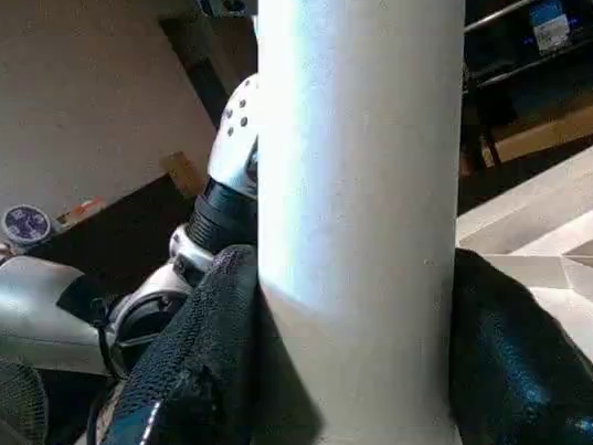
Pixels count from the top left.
1. How far away from the viewer does the point at (449, 23) sit? Report lengths in m.
0.079 m
2. Where along the depth axis is the leg at (357, 187), counting from the camera? Report lengths in m.
0.077 m
3. From the point at (462, 299), how far is the leg at (357, 187)? Report lengths in m.
0.031 m
